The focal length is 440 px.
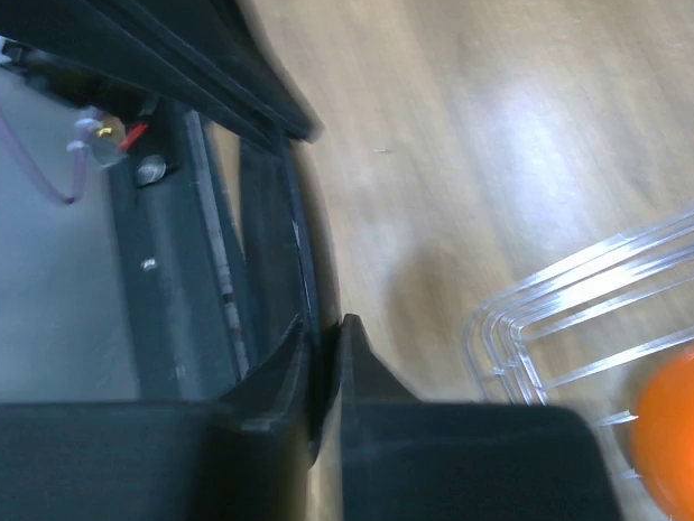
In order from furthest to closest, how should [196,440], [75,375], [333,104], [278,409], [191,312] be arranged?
1. [75,375]
2. [191,312]
3. [333,104]
4. [278,409]
5. [196,440]

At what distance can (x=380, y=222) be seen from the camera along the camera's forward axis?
0.355 metres

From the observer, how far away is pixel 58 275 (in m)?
0.519

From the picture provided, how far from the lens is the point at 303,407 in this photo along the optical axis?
7.8 cm

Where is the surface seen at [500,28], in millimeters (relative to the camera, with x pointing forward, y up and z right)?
(332, 176, 116)

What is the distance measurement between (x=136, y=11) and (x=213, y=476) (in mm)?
93

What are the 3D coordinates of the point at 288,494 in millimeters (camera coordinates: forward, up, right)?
(60, -32, -8)

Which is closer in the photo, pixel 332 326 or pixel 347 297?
pixel 332 326

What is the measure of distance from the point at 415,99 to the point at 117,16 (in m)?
0.295

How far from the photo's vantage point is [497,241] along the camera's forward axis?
31.5cm

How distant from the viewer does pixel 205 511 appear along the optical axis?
35 mm

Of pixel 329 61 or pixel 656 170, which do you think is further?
pixel 329 61

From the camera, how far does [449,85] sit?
34.4 cm

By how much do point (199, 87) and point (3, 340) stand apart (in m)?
0.612

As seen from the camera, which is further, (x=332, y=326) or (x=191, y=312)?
(x=191, y=312)

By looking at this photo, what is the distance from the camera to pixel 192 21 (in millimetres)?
96

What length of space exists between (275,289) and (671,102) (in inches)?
11.05

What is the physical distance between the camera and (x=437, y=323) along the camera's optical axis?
0.326 meters

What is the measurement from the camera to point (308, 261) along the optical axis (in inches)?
4.57

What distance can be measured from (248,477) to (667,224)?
0.312m

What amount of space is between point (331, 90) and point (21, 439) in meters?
0.394

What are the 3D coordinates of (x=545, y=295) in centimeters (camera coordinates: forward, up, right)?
(29.7, -2.4, 13.5)

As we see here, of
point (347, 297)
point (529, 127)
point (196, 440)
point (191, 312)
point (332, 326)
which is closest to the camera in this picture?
point (196, 440)
